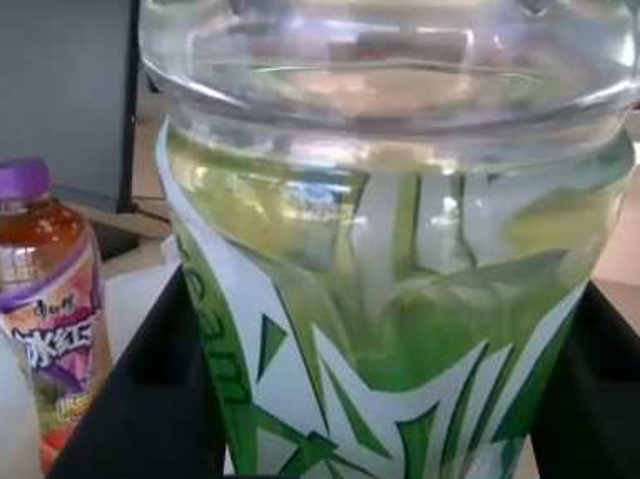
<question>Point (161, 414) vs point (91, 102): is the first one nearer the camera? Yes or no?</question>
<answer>Yes.</answer>
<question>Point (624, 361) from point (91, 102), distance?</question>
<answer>The distance is about 580 millimetres.</answer>
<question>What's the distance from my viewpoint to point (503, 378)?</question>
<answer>The camera is 76 millimetres from point (503, 378).</answer>
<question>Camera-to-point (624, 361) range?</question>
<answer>It's 81 millimetres away.</answer>
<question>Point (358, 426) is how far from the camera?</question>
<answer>75 millimetres, roughly.</answer>
